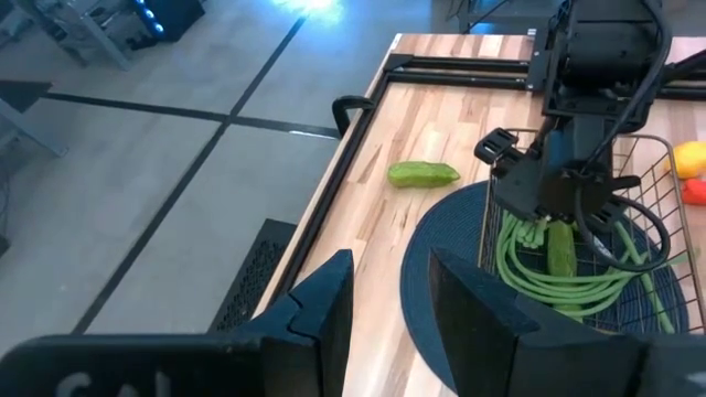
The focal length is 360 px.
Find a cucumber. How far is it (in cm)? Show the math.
Position in the image: (410, 174)
Edge pixels: (387, 174), (458, 174)
Size in pixels = 458 - 387 = 71 px
Real size ≈ 12.5 cm
Distance = focal length × real size / size in pixels = 360 × 12.5 / 71 = 63.4 cm
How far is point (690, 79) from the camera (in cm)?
64.6
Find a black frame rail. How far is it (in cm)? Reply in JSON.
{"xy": [410, 70], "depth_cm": 84.4}
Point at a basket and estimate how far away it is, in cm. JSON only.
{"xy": [629, 318], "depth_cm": 47.2}
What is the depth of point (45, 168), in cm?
245.5
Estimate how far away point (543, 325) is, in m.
0.06
